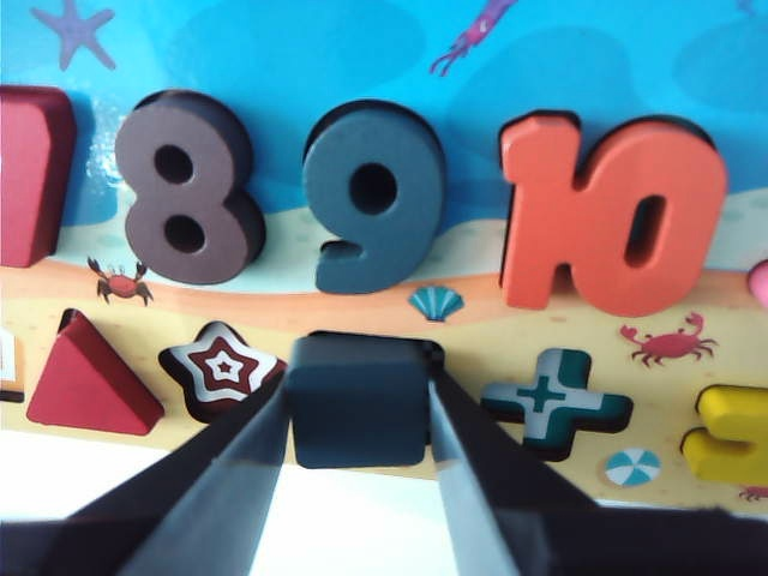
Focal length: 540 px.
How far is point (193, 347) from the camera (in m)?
0.151
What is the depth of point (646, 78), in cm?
10.1
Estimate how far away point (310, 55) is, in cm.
10.6
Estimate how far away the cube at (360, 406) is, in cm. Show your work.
True span ≈ 3.0 cm
Opposite edges: (356, 467), (366, 335)
Span in pixels = √((366 − 356)² + (467 − 335)²) = 132 px
Depth = focal length × true span / span in pixels = 540 × 3.0 / 132 = 12.3 cm
